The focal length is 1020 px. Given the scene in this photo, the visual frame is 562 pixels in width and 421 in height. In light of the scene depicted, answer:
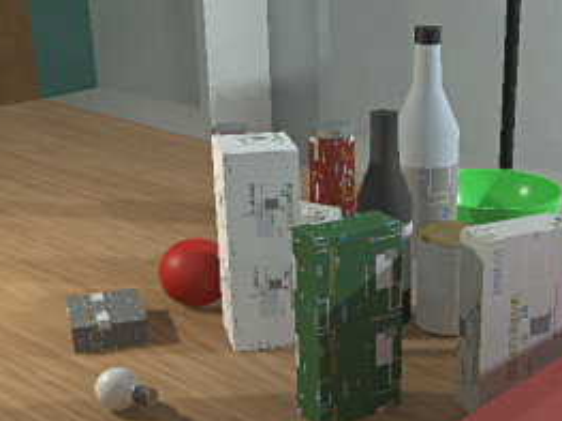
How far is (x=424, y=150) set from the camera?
3.762 feet

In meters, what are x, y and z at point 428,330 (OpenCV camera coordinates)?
(0.158, 0.128, 1.078)

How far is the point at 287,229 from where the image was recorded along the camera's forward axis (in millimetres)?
1032

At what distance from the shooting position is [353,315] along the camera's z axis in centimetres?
88.3

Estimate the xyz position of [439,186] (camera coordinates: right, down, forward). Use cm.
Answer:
(18.1, -2.7, 116.1)

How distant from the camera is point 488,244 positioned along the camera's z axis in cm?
85.3

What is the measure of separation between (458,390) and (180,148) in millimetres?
1009

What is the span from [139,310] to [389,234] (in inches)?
13.36

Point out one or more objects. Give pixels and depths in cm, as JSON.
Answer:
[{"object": "jar", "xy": [332, 165], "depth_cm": 140.4}, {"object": "box", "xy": [511, 304], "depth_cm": 88.2}]

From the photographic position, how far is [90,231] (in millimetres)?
1434

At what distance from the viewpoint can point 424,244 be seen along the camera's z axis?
105.5 cm

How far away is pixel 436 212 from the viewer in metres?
1.17

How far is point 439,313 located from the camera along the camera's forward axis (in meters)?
1.06

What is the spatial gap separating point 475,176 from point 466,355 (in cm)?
55.7
